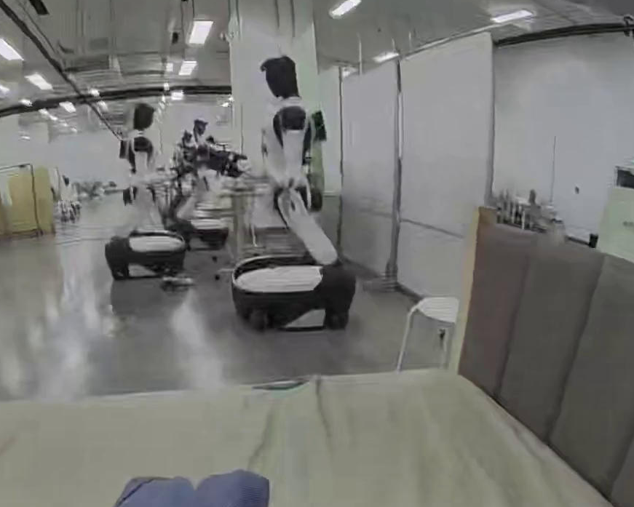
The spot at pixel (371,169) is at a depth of 11.8 feet.
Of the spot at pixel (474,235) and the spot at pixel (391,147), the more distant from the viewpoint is the spot at pixel (391,147).
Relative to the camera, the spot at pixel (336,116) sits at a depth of 13.6 feet.
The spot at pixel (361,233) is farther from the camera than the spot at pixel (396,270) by 1.7 feet.
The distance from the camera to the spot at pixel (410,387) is 2.8 feet.
